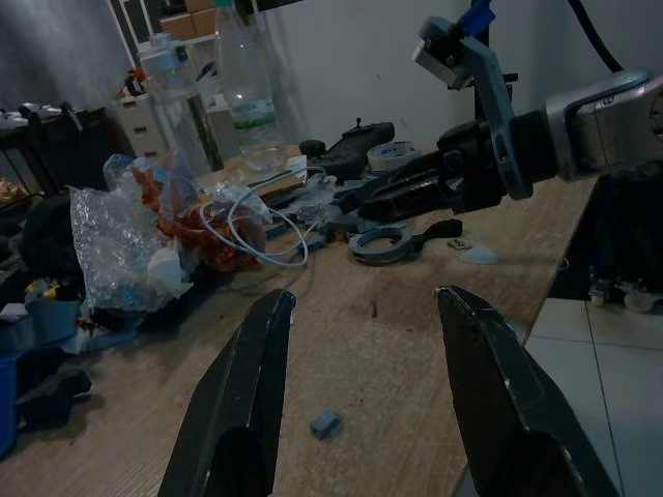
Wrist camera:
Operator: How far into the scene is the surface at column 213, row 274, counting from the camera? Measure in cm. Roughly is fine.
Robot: about 44 cm
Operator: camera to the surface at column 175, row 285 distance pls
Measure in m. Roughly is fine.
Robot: about 0.36 m
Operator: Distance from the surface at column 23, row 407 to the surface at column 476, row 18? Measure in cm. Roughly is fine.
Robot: about 41 cm
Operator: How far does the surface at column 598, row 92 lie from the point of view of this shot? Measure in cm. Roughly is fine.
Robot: about 26 cm
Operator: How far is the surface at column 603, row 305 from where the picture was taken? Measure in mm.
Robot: about 1307 mm
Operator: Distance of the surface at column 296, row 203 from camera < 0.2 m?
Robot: no
